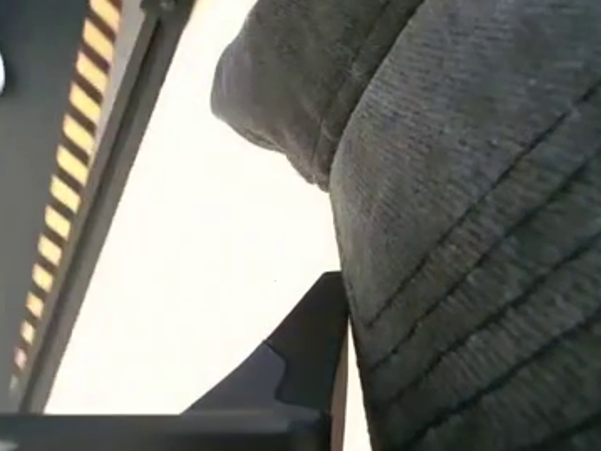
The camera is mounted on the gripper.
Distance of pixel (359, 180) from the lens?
81 millimeters.
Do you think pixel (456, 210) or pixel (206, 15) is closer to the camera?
Pixel (456, 210).
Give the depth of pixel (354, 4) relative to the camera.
88 millimeters.
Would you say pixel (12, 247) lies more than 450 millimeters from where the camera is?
Nope.
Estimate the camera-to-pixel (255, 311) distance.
274 millimeters.
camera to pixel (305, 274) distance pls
271 millimeters.
